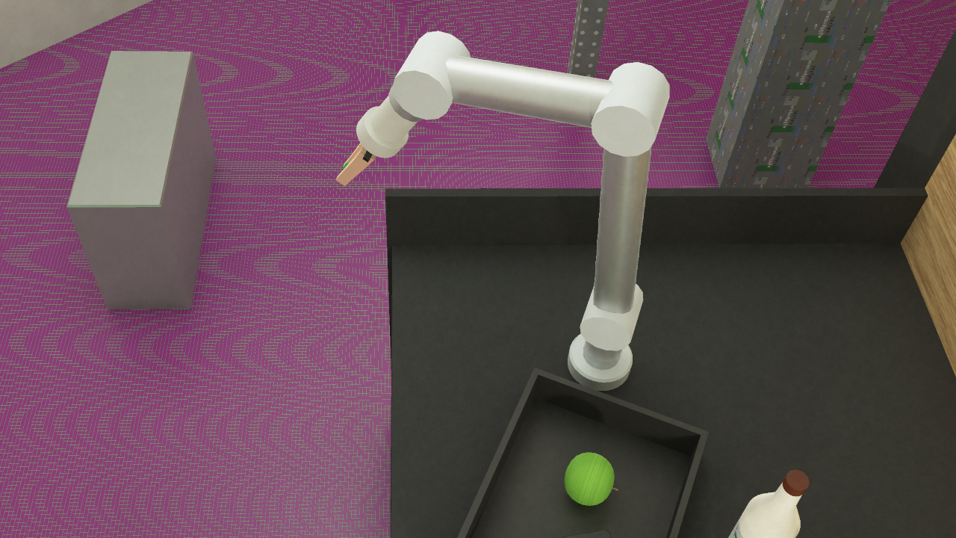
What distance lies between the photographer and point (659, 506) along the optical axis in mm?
1588

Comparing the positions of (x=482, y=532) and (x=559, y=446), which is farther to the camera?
(x=559, y=446)

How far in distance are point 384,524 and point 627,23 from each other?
198.0 cm

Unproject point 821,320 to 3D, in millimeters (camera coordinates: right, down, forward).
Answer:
(639, 96, 1845)

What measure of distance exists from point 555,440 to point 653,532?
0.712 ft

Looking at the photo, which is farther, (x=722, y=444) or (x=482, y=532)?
(x=722, y=444)

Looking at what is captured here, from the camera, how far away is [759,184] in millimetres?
2913

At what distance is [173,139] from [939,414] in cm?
176.4

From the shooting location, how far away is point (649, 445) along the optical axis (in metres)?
1.66

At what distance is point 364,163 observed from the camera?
151.3 cm

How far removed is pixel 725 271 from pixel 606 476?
561 mm

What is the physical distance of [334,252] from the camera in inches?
106.35

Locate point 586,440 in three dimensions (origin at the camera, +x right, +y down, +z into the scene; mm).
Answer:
(181, 286, 1658)

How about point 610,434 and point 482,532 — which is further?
point 610,434

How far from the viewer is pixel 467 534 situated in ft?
4.86

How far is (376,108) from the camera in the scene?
1502 mm

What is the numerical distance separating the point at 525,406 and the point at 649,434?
213 mm

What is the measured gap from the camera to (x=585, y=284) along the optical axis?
6.140 ft

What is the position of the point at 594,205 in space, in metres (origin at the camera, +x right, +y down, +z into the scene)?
(0.216, -0.117, 1.847)

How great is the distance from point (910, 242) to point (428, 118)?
107.3cm

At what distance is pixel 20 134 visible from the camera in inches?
115.16
